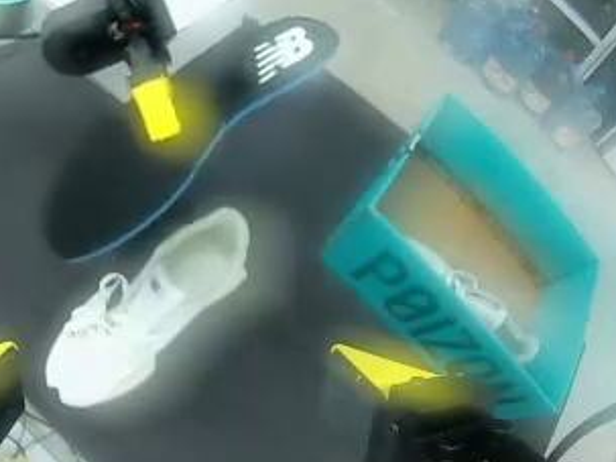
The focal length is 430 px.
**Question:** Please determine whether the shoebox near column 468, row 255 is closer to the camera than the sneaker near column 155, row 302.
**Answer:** no

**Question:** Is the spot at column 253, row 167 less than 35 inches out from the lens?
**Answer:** yes

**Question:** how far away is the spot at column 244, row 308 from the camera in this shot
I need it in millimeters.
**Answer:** approx. 544 millimeters

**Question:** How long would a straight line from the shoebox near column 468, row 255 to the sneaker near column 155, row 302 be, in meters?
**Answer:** approx. 0.527 meters

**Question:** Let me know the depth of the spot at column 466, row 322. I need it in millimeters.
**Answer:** approx. 491 millimeters

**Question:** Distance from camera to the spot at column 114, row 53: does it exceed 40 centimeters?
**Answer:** no

